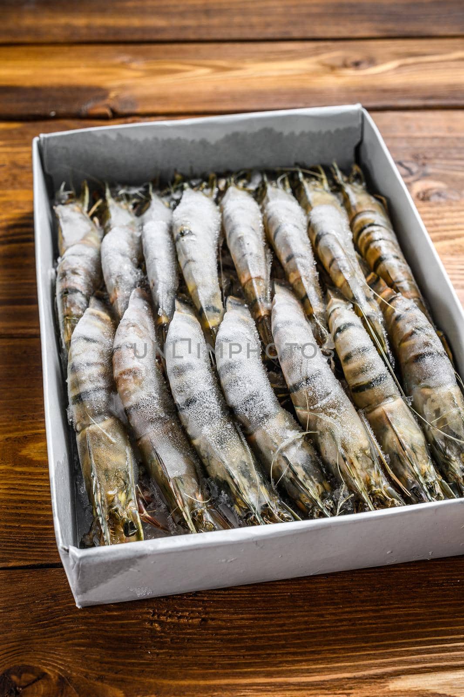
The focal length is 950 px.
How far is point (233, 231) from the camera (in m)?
0.52
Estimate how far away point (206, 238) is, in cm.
52.2
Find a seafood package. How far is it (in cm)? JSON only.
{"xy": [249, 355], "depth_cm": 46.0}
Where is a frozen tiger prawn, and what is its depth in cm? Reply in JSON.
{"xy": [101, 430], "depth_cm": 44.4}
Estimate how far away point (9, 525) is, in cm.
44.7
